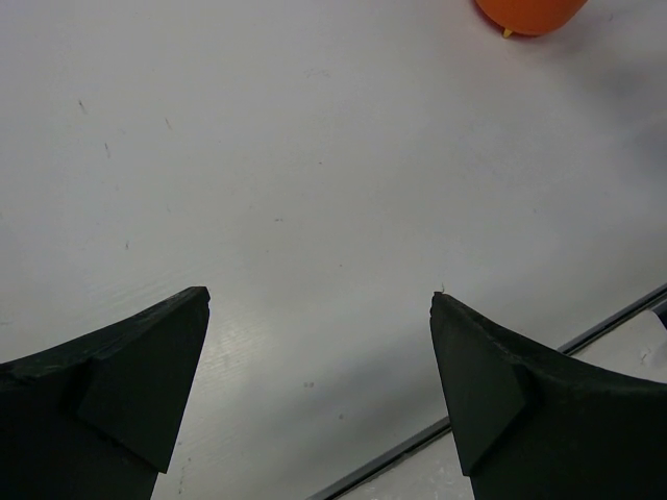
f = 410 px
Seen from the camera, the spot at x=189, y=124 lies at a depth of 16.5 inches.
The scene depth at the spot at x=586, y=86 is 20.3 inches.
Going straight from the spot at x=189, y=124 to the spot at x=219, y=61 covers 3.3 inches.
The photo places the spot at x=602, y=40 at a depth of 21.3 inches.
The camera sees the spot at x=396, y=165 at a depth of 17.4 inches.
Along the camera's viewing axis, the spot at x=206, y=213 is 15.6 inches out.
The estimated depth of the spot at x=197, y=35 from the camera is 17.7 inches.
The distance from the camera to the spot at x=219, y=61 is 17.5 inches.
